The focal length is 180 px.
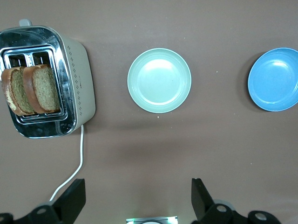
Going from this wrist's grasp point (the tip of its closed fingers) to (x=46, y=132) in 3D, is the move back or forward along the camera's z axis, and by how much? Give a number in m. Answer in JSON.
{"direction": "forward", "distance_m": 0.259}

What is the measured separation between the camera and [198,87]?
588 mm

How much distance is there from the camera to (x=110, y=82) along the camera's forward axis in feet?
1.91

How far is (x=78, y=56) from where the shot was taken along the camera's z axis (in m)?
0.47

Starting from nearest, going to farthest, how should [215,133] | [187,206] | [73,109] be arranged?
[73,109], [215,133], [187,206]

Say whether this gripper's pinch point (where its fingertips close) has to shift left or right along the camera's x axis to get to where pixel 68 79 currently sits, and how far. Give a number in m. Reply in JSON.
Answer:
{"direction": "left", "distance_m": 0.175}

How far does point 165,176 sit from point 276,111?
44.1 centimetres

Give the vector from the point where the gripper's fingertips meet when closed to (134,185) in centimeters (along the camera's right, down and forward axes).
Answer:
(-4.7, 19.9, 49.0)

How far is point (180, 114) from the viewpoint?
23.83 inches

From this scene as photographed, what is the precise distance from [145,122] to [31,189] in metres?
0.49

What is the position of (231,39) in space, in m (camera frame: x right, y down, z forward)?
(0.255, -0.231, 0.560)

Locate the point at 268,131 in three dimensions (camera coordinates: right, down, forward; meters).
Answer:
(0.409, 0.060, 0.620)

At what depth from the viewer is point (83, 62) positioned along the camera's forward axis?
1.650 ft

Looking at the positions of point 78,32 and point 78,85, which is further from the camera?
point 78,32

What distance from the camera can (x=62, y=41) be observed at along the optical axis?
398 mm

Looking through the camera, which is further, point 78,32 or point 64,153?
point 64,153

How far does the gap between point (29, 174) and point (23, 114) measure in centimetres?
36.1

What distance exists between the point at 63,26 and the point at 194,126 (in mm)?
522

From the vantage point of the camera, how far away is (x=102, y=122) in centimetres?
60.7

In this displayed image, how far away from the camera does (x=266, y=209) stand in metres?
0.68

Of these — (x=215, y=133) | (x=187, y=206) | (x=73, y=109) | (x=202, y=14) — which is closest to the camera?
(x=73, y=109)

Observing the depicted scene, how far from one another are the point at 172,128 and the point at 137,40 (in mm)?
307

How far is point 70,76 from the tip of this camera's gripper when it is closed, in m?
0.33

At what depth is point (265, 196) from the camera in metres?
0.67

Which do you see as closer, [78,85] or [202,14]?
[78,85]

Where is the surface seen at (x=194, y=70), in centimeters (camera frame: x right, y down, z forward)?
(13.9, -13.9, 57.8)

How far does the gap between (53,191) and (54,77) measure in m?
0.46
